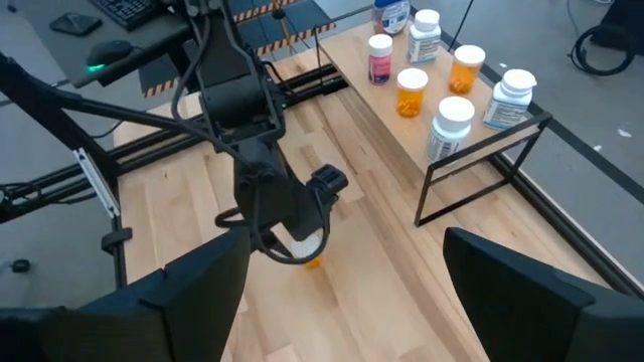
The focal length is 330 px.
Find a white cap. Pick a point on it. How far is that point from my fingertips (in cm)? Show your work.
Where the fingertips would meet: at (351, 238), depth ≈ 10.9 cm
White cap: at (413, 76), depth ≈ 49.6 cm
Forward = object depth - fingertip depth = 49.6 - 10.9 = 38.7 cm
Right of the fingertips ≈ 13.1 cm
Down from the fingertips ≈ -17.8 cm
Total distance = sqrt(forward^2 + right^2 + down^2) = sqrt(38.7^2 + 13.1^2 + (-17.8)^2) = 44.6 cm
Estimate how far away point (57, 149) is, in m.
2.02
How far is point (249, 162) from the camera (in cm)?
32.5
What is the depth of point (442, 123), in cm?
42.2
